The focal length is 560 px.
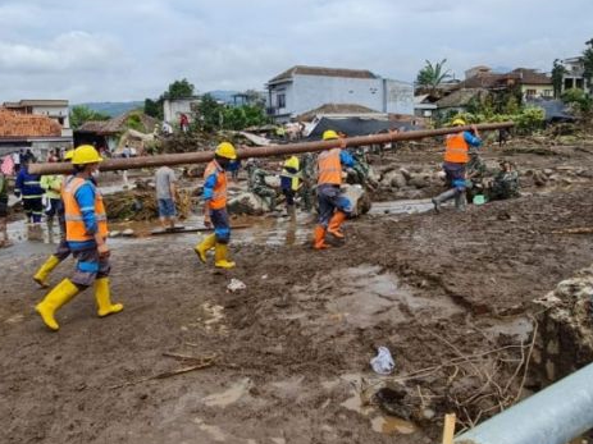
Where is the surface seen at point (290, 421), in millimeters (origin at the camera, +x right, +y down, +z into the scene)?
(-40, 1209, 3413)

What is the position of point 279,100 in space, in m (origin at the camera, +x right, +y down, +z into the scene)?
(-1.50, -10.88, 50.31)

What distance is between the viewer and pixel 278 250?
8434mm

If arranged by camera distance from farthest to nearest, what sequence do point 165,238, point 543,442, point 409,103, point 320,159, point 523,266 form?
point 409,103
point 165,238
point 320,159
point 523,266
point 543,442

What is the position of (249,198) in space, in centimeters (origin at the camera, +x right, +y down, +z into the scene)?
(-110, -54, 1305)

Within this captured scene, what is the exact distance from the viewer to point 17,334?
5.17 meters

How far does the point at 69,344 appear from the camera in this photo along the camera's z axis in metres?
4.80

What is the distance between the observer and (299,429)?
333cm

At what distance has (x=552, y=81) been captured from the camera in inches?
2041

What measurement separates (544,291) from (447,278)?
877 mm

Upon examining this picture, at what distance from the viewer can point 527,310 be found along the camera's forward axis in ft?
15.6

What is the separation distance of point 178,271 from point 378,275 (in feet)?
8.92

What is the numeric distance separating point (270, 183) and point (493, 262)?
1111 centimetres

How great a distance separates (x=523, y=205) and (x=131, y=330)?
7338mm

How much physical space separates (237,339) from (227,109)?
37735 millimetres

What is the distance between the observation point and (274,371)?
4.10 metres

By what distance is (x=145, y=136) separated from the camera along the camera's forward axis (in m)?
36.9

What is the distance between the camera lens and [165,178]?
10799 mm

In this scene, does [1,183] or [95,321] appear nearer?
[95,321]

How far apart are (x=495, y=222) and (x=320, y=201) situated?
9.00ft

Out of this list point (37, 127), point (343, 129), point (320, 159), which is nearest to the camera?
point (320, 159)

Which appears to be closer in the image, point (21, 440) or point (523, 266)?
point (21, 440)

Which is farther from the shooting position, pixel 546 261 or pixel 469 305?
pixel 546 261
